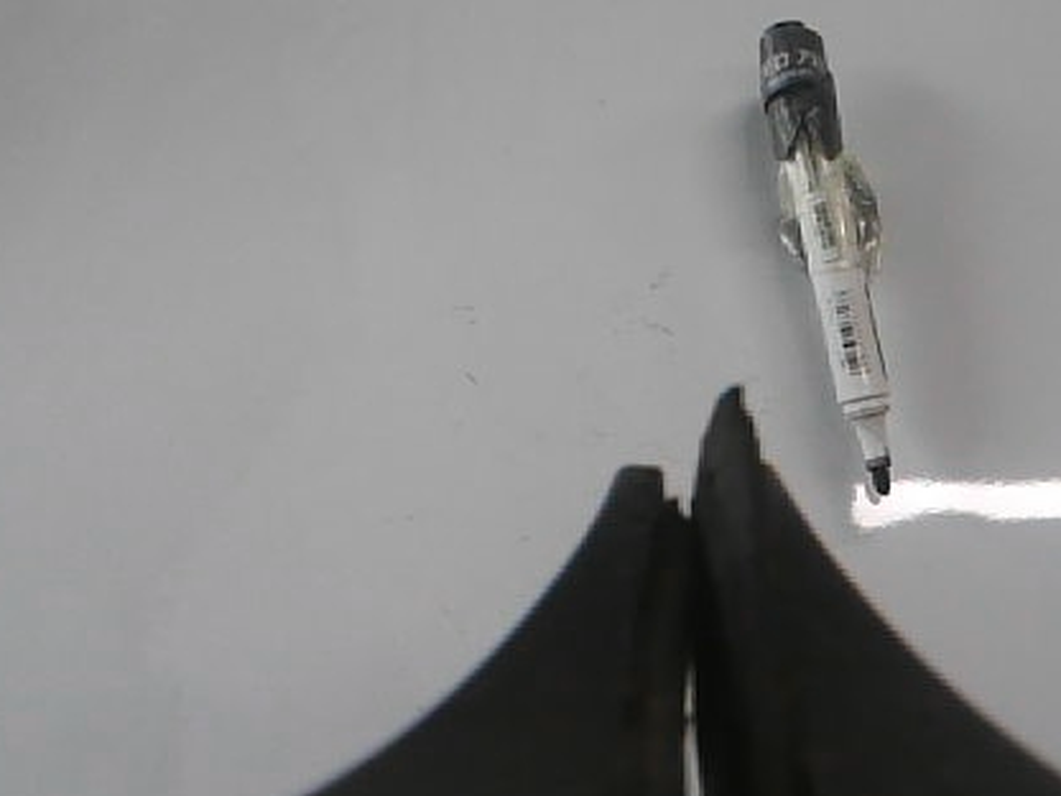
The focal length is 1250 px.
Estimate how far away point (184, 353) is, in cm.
37.6
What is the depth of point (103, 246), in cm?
38.5
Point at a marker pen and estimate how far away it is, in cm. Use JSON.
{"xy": [827, 248], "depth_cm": 34.9}
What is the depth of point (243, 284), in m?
0.38
